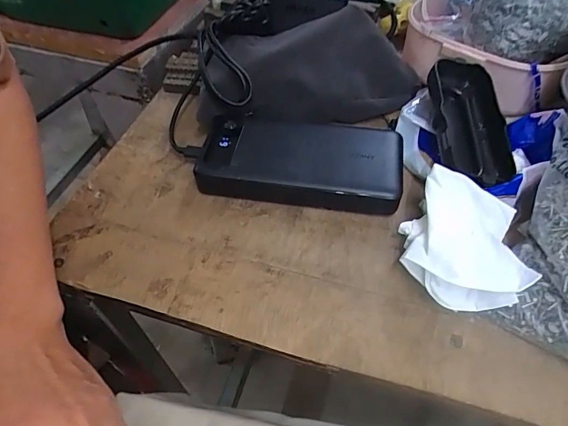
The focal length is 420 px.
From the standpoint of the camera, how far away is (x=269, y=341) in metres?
0.254

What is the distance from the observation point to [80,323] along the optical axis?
313 mm

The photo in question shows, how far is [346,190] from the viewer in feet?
0.981

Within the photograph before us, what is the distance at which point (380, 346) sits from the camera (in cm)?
25.5

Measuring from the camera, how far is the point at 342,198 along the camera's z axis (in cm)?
30.4

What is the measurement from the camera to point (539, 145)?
30.5 cm

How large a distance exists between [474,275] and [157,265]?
203 millimetres

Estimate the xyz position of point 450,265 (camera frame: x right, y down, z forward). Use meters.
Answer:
(0.098, 0.031, 0.244)

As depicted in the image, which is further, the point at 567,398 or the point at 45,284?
the point at 45,284

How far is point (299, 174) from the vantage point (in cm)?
30.9

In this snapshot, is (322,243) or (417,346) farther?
(322,243)

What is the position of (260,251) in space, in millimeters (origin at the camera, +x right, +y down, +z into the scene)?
(-17, 27, 294)

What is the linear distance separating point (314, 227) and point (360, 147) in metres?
0.072

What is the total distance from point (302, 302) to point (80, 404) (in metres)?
0.136

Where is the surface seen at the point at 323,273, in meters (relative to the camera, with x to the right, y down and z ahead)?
(0.027, 0.041, 0.283)

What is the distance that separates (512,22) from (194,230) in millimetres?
301

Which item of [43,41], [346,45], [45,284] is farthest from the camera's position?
[43,41]

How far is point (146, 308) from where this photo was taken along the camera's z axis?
0.892 feet

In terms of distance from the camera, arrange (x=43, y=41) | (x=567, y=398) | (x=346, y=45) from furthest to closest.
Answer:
(x=43, y=41), (x=346, y=45), (x=567, y=398)

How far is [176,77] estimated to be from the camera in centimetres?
40.5

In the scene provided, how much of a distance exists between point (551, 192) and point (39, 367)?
31.8 cm

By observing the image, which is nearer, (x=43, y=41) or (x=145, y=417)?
(x=145, y=417)

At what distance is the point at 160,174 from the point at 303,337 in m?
0.177
